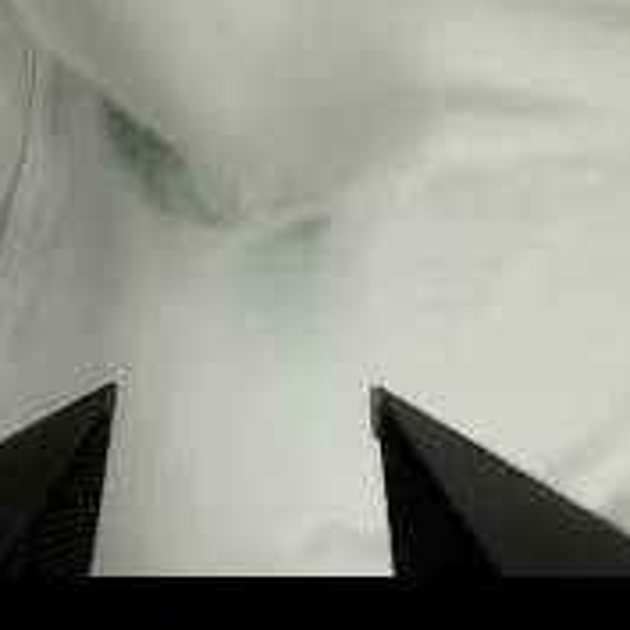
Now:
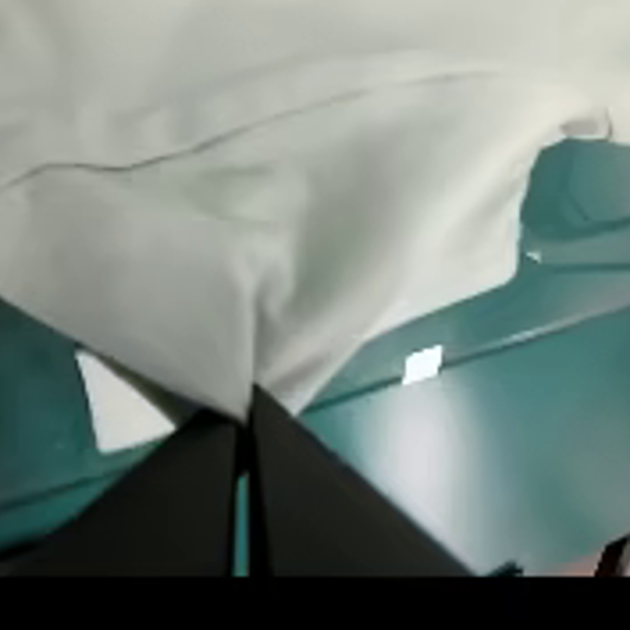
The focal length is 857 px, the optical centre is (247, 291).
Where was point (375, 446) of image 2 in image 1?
out of view
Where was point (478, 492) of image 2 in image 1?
out of view
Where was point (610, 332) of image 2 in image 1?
out of view
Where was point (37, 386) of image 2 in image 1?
out of view
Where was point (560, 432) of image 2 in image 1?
out of view
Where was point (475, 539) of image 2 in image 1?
out of view
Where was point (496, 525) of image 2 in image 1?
out of view
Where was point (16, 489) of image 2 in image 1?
out of view
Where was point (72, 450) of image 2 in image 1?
out of view
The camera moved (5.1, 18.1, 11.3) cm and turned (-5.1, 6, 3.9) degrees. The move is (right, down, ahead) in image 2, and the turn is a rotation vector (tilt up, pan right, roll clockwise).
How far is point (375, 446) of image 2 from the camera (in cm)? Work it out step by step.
In image 1: out of view, so can't triangulate
Depth by eye ≈ 37.7 cm
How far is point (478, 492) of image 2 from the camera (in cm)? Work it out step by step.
In image 1: out of view, so can't triangulate
Depth by eye ≈ 42.4 cm
